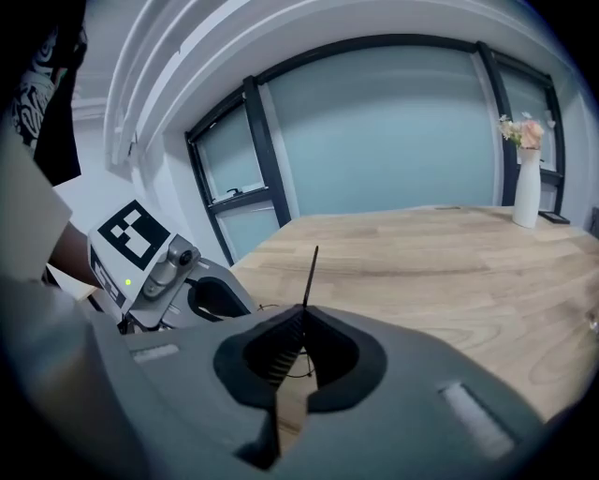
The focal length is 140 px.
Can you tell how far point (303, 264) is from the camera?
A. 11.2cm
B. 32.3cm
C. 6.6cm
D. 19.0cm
B
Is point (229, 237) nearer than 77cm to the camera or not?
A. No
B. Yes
A
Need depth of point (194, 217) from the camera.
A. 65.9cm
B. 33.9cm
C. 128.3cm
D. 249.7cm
C
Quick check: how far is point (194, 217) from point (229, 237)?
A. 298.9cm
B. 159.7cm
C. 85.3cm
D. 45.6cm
D
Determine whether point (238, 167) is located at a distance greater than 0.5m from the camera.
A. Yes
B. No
A
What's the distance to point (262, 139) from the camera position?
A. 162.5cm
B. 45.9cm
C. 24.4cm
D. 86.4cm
D
